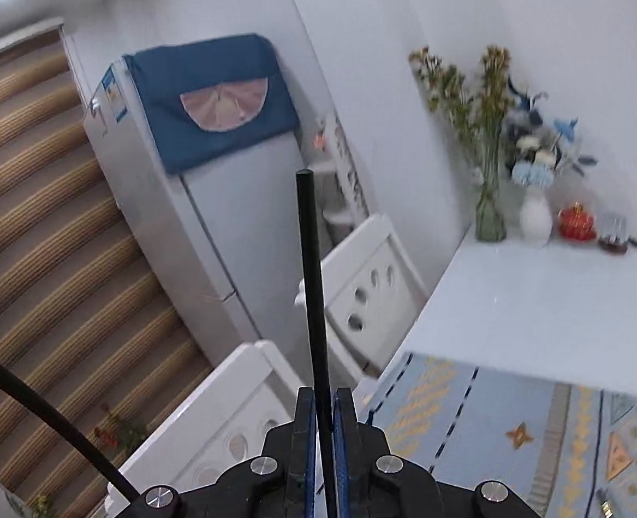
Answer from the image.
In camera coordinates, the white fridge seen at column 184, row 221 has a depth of 34.1 in.
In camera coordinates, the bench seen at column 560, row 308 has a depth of 20.9 in.
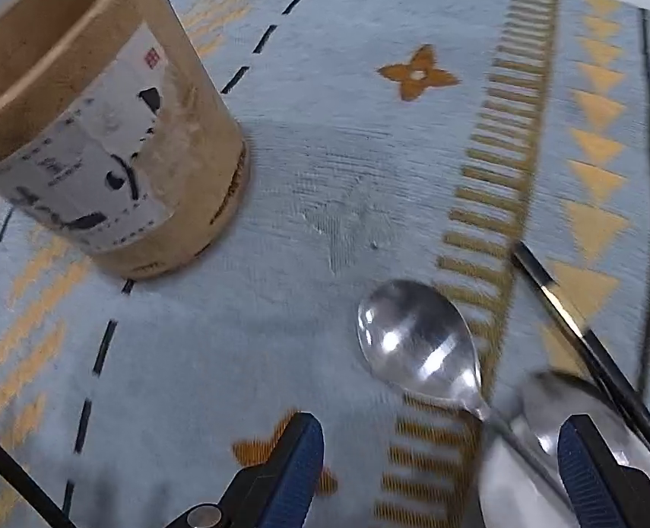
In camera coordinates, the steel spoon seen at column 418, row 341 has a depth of 7.1 in.
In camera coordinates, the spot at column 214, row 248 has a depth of 8.8 in.
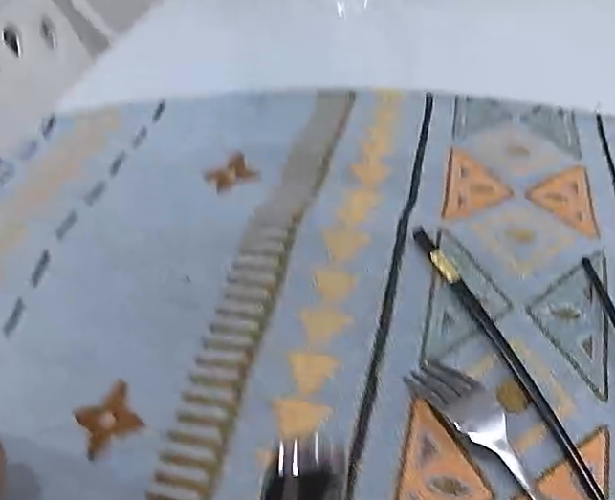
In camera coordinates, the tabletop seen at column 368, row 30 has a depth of 21.8 in.
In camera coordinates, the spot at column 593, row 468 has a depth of 8.3 in.
